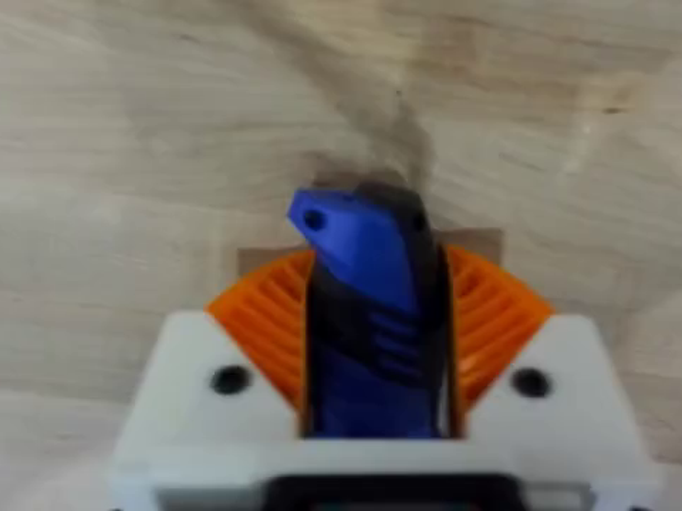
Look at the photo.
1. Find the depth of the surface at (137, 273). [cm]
20.6
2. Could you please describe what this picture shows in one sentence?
A gripper with ribbed orange fingers and white mounts is holding or closing around a blue and black object above a pale wooden surface.
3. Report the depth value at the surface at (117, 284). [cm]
20.8
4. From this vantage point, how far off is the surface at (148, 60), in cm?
18.0
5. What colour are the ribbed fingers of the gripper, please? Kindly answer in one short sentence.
The ribbed fingers are orange.
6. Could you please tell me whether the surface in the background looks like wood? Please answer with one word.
Yes
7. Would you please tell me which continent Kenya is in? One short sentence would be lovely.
Kenya is in Africa.
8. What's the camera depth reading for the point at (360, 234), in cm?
16.5
